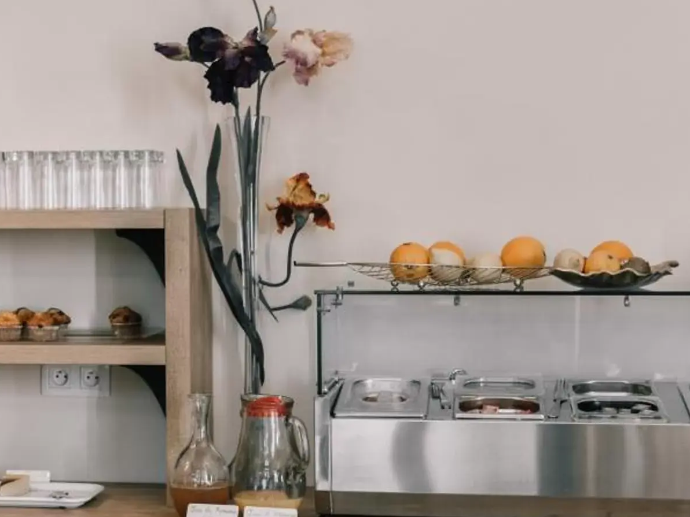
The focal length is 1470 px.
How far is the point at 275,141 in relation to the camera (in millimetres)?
3126

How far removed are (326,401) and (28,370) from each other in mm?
790

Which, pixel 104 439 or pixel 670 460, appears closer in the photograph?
pixel 670 460

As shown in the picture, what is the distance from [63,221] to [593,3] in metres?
1.18

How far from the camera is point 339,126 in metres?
3.12

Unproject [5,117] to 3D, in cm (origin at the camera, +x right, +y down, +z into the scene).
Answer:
(-75, -31, 317)

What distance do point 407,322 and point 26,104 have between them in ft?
3.13

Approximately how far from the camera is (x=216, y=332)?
3142 mm

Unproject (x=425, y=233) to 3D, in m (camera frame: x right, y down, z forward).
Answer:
(0.17, -0.05, 3.12)

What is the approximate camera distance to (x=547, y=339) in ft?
10.1

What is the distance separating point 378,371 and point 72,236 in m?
0.72

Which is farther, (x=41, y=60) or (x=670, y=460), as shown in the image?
(x=41, y=60)

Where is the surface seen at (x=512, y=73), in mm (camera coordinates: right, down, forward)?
(345, -385, 3105)

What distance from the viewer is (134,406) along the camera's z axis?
3.17 metres

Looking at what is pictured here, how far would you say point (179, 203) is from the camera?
315 centimetres

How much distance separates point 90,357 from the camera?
282 cm

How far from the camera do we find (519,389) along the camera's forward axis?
2.90 m

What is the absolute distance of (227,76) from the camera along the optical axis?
2912mm

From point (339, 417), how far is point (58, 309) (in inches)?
30.4

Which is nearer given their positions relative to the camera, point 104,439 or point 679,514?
point 679,514

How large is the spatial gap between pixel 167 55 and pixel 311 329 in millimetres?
657
